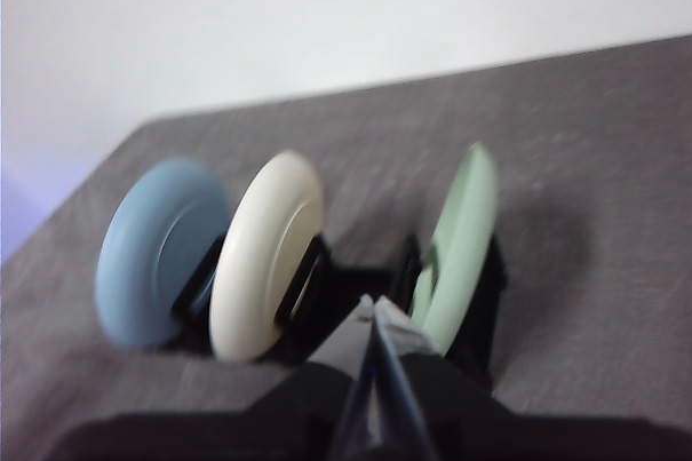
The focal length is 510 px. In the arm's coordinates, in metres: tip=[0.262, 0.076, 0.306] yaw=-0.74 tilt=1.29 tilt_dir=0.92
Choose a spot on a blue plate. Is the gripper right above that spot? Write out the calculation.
Blue plate: pixel (154, 251)
Going straight down, the gripper lands: below the image
Gap right in the image ≈ -0.239 m
Gap up in the image ≈ 0.244 m
Image right, in the arm's axes = (cos(yaw), sin(yaw)) = (cos(-0.74), sin(-0.74)) = (0.738, -0.674)
Image up, in the arm's axes = (-sin(yaw), cos(yaw)) = (0.674, 0.738)
Move = gap right · image right + gap up · image up = -0.239 · (0.738, -0.674) + 0.244 · (0.674, 0.738) = (-0.012, 0.341) m
Goal = tip + move = (0.262, 0.076) + (-0.012, 0.341) = (0.250, 0.417) m
Distance to move = √((-0.012)² + 0.341²) = 0.341 m
Lined up (within 0.02 m)? 0.341 ≥ 0.02, so no
